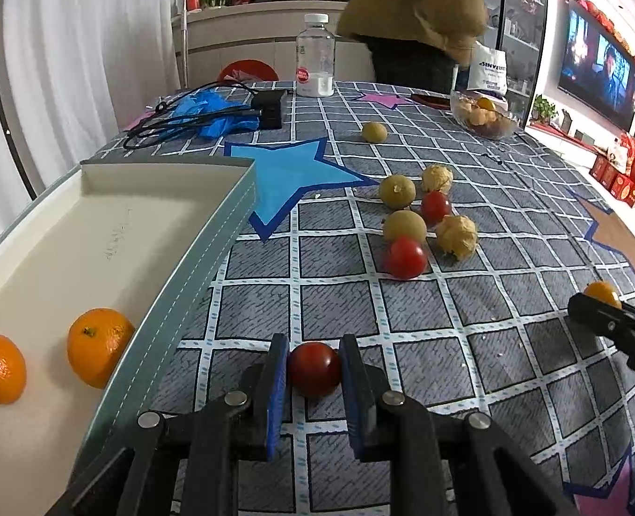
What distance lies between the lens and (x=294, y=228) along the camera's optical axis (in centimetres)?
18.7

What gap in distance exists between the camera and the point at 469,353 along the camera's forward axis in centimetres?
12.5

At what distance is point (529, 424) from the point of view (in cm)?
9.4

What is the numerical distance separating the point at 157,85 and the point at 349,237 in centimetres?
151.6

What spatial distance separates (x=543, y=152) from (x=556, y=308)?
0.378 meters

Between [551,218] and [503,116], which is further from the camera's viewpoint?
[503,116]

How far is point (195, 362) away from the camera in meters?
0.119

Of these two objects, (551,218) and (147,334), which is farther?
(551,218)

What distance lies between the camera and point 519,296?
0.150 m

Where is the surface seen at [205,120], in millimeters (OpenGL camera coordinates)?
(-136, 169, -305)

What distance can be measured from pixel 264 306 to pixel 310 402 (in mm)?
55

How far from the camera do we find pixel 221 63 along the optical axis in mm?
1210

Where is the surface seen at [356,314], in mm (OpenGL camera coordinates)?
(20, -28, -142)

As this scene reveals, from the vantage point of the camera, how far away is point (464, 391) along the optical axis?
111 millimetres

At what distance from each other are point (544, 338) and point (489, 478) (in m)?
0.129

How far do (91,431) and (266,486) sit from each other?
0.222 ft

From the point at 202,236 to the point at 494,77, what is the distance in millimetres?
1930

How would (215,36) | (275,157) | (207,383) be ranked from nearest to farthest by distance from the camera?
1. (207,383)
2. (275,157)
3. (215,36)

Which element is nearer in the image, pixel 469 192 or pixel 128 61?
pixel 469 192

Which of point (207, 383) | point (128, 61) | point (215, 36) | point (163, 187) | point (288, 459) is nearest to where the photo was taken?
point (288, 459)

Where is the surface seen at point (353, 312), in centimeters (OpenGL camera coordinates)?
(1.8, -2.7, -14.2)

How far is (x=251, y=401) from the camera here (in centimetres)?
7.6

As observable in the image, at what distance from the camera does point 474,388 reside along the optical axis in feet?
0.365
